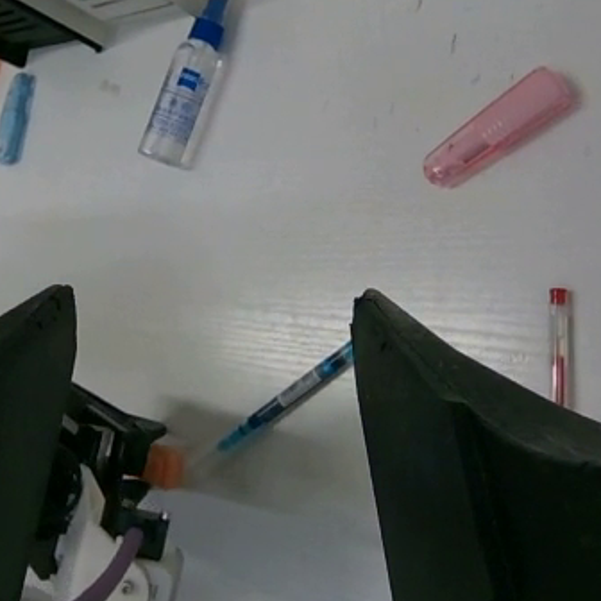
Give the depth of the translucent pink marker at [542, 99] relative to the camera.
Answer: 14.3 inches
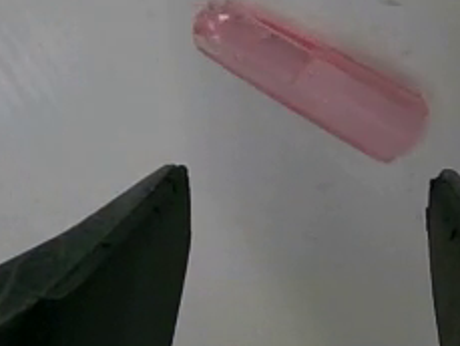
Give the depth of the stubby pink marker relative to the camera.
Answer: 10.4 inches
